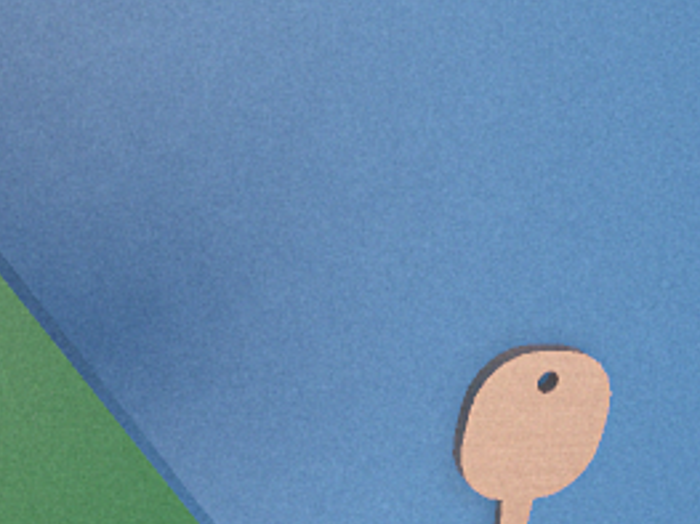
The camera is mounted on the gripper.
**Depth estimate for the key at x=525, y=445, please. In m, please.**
About 0.223m.

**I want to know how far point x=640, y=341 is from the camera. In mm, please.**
Around 229mm.

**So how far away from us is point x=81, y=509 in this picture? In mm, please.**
The camera is 1000mm from point x=81, y=509.

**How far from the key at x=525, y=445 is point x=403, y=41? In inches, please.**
It's about 2.8in.

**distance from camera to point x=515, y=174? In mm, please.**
The camera is 207mm from point x=515, y=174.

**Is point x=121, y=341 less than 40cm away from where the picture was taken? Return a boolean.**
true

